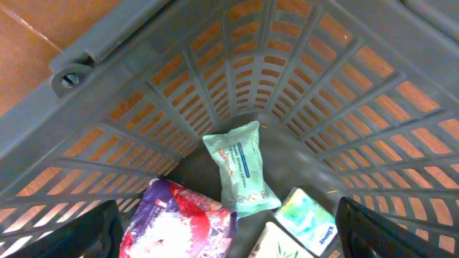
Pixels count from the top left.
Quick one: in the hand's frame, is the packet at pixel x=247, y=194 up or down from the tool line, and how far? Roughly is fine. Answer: Down 5 in.
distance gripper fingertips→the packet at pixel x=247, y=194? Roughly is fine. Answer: About 8 in.
